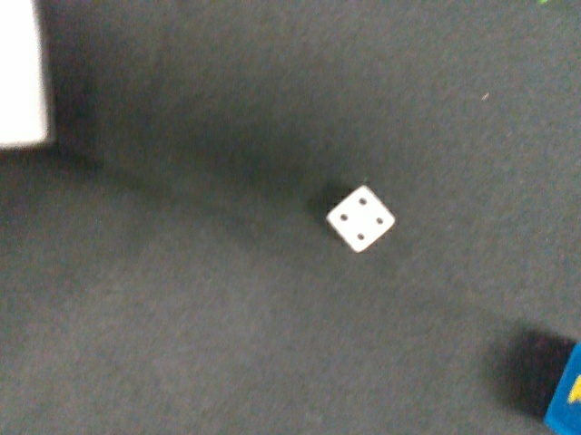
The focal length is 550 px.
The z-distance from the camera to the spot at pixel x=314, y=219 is 20 cm.
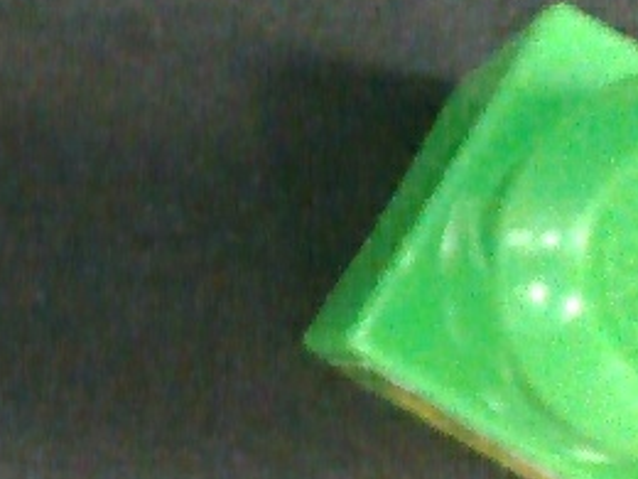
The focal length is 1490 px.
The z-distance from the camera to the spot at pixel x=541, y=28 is 12 cm.
